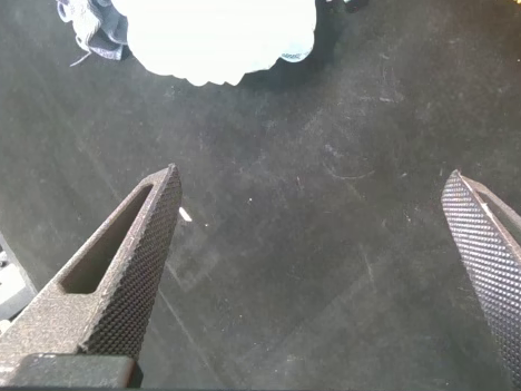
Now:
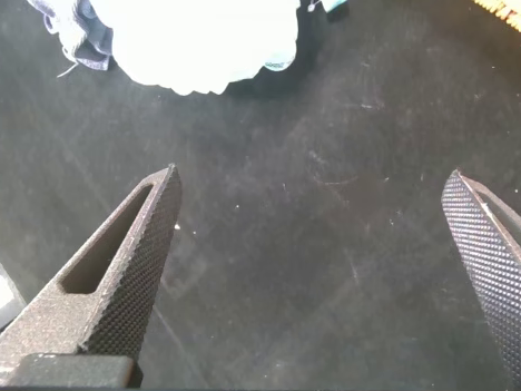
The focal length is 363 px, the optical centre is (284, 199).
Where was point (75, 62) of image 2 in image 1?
[88, 51]
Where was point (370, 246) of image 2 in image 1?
[385, 242]
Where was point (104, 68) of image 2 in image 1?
[117, 57]
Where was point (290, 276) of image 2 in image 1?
[302, 271]
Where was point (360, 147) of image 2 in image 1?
[377, 141]
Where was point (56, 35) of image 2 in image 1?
[69, 23]
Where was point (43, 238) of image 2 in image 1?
[55, 228]
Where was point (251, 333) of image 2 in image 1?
[262, 327]
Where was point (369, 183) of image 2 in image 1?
[385, 177]
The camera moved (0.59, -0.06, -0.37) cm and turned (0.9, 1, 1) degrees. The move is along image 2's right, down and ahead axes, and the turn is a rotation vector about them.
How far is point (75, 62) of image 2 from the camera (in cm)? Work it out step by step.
Same point in image 1: (88, 51)
Lens distortion: small
With the camera's turn undone = (88, 51) rotated by (-0.9, -1, -1) degrees = (78, 60)
Disparity in x = 78 - 75 = 3 px, too small to triangulate
Estimated depth ~ 35.1 cm
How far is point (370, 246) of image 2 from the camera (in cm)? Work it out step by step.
Same point in image 1: (385, 242)
Lens distortion: small
With the camera's turn undone = (385, 242) rotated by (-0.9, -1, -1) degrees = (379, 246)
Disparity in x = 379 - 370 = 9 px, too small to triangulate
Estimated depth ~ 24.9 cm
